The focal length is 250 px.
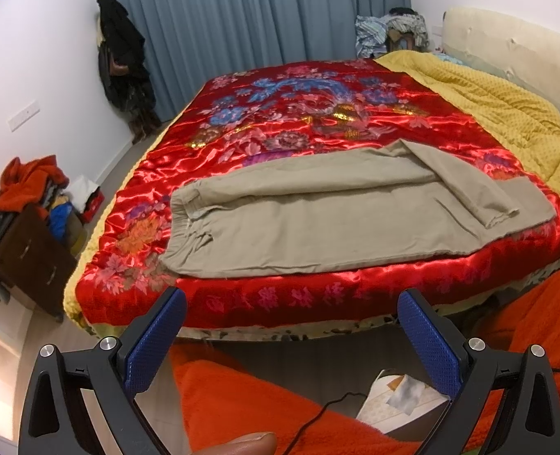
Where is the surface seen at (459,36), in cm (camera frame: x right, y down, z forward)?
(131.3, -139.6, 105.9)

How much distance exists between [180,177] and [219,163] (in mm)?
120

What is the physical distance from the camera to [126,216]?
589mm

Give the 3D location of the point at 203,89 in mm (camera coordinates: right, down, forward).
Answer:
(-481, -846, 1327)

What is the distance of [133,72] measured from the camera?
1731 mm

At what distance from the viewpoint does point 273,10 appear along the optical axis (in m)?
1.80

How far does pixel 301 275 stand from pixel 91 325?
1.760ft

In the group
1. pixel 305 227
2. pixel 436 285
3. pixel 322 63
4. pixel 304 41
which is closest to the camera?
pixel 436 285

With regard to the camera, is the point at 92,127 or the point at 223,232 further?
the point at 92,127

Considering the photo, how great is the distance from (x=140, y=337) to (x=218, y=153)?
2.294 feet

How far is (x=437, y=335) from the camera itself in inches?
2.84

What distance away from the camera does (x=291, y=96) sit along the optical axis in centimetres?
98.1

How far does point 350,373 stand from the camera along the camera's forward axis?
0.72 metres

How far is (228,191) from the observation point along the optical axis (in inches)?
21.05

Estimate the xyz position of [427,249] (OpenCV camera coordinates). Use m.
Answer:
(0.248, 0.039, 0.368)

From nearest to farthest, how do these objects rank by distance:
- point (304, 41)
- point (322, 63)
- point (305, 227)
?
point (305, 227) < point (322, 63) < point (304, 41)

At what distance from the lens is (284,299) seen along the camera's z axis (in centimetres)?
38.8

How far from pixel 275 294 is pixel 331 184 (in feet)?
0.84

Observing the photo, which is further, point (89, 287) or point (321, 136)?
point (321, 136)

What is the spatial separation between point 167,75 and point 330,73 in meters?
1.97

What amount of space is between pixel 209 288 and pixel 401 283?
316 mm

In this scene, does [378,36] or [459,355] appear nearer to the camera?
[459,355]

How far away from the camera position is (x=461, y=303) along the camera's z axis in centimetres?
38.6
